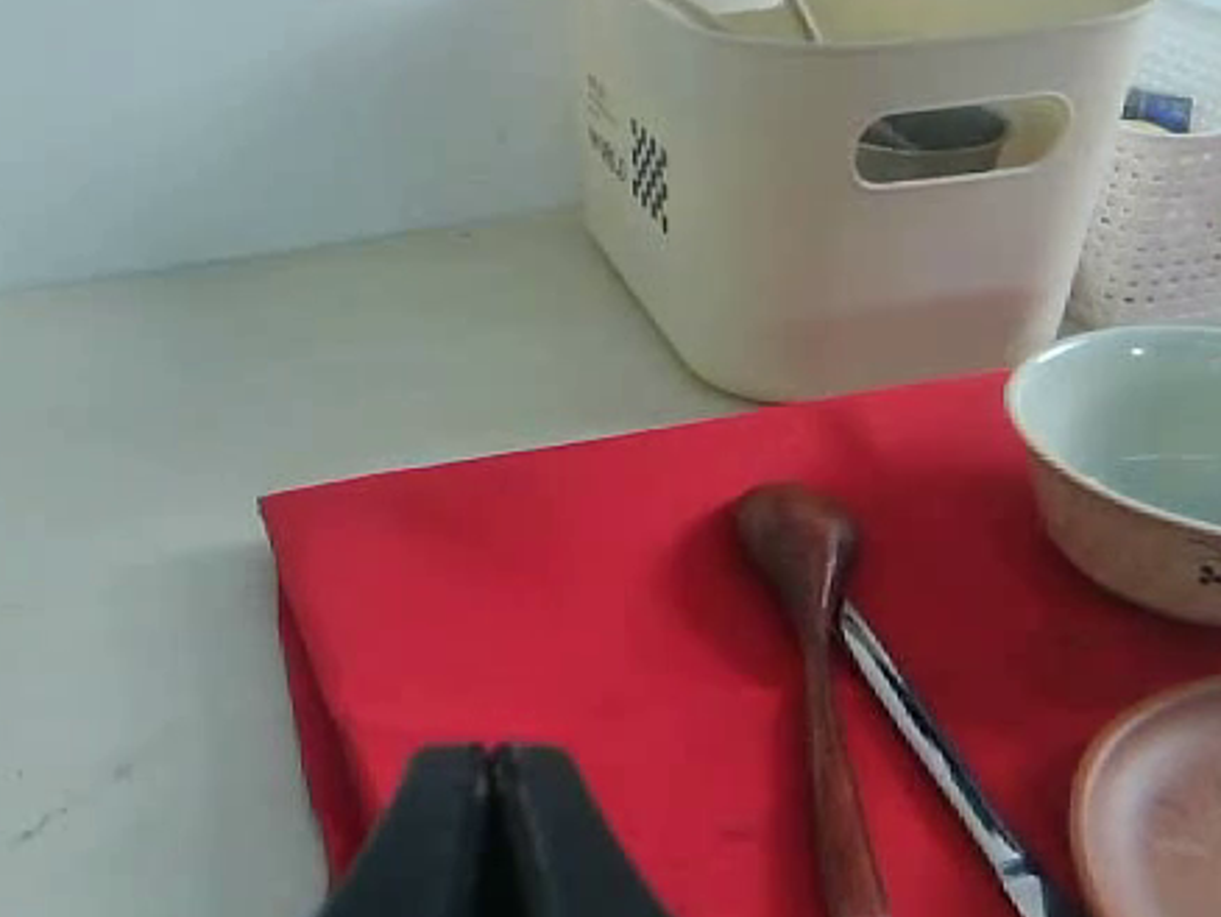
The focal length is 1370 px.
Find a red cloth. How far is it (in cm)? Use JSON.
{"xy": [567, 597], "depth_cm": 42.7}
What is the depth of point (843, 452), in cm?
47.8
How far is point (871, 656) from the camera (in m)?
0.403
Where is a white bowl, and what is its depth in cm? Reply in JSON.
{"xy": [1205, 464], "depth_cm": 45.7}
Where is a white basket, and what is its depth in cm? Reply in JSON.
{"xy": [798, 277], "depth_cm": 49.9}
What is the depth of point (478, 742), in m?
0.375
